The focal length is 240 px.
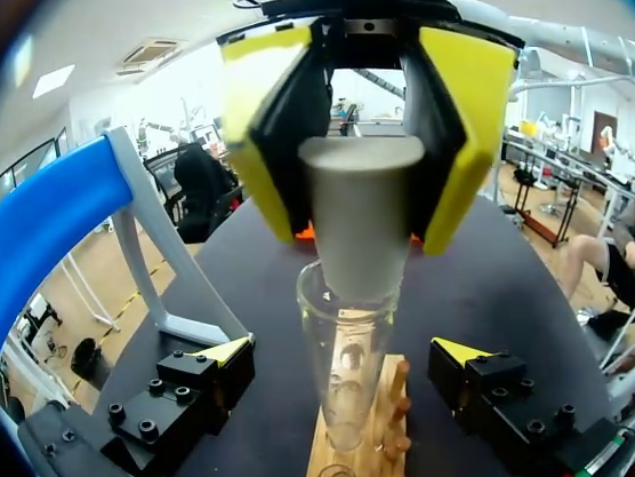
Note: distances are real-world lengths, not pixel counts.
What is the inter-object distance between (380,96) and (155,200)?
5107mm

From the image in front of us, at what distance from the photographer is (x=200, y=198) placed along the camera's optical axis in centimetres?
112.7

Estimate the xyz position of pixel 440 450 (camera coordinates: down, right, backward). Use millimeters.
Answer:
(192, 107, -135)

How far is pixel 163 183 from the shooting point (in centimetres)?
111.6

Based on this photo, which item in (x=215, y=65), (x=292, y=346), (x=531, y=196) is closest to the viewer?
(x=292, y=346)

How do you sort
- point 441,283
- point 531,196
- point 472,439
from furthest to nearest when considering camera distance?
point 531,196
point 441,283
point 472,439

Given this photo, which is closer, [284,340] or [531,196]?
[284,340]

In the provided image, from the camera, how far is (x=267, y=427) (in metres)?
0.181

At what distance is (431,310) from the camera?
28.2cm

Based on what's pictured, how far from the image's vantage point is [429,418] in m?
0.167

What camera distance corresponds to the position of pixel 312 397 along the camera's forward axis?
208 millimetres

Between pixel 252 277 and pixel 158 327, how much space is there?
18.0 cm

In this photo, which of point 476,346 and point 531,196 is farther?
point 531,196

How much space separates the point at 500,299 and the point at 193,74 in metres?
4.559

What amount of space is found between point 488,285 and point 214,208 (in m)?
1.172

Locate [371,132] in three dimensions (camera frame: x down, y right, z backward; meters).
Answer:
(-0.808, 0.393, -1.677)

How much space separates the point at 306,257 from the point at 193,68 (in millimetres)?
4410

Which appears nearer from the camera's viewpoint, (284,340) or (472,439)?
(472,439)

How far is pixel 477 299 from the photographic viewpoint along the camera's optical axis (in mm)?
280

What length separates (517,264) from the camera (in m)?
0.318

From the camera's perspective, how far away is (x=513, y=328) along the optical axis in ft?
0.732

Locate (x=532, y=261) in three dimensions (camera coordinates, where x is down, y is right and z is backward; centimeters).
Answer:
(3.6, 39.6, -31.7)

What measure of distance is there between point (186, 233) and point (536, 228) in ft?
9.290
